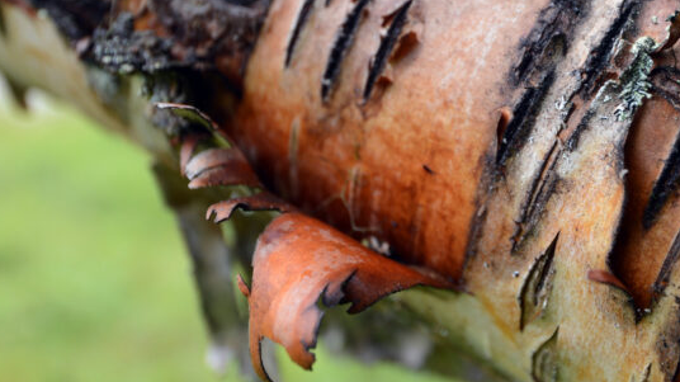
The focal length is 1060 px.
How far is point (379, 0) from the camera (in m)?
0.279
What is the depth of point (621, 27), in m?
0.248
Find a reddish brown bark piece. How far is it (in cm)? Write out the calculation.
Position in the image: (312, 281)
Edge pixels: (251, 309), (434, 276)
Apparent span = sqrt((434 - 251)^2 + (309 - 276)^2) = 186 px
Physical span ≈ 4.3 cm
Distance from the camera = focal length * physical span / apparent span = 1060 * 4.3 / 186 = 24.5 cm
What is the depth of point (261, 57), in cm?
29.9
